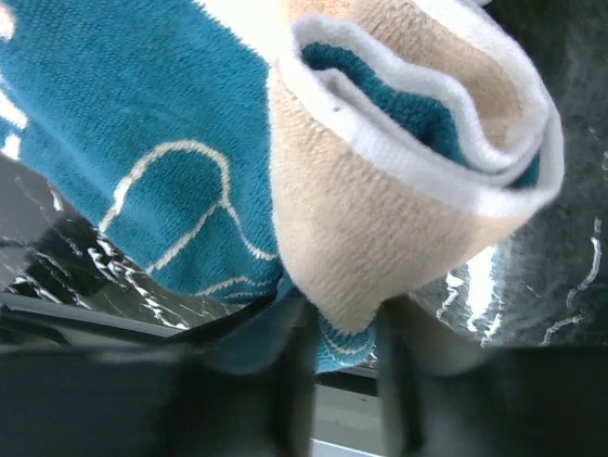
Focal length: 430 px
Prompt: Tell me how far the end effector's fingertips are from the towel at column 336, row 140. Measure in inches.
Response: 2.7in.

